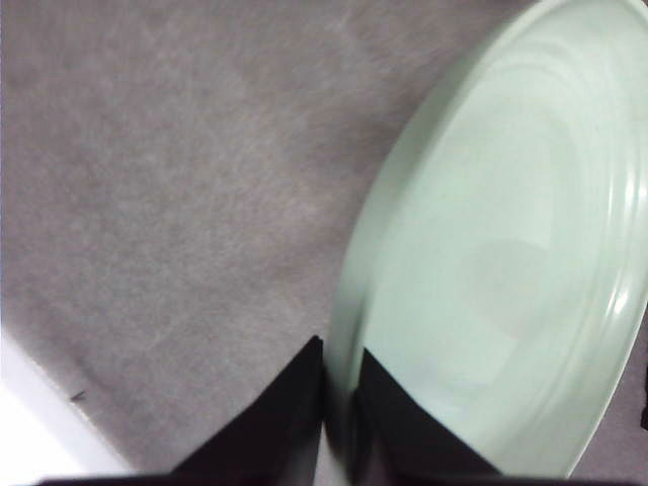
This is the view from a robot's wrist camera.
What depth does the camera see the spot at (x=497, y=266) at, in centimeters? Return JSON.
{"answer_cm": 17.4}
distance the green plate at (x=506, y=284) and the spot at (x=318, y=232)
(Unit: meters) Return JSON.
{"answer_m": 0.122}
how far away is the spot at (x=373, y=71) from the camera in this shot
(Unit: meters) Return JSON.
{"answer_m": 0.266}
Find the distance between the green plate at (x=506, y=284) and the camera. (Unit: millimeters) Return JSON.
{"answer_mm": 183}
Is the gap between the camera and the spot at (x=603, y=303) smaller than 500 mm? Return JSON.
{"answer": true}
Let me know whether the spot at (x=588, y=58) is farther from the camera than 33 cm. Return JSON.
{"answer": false}
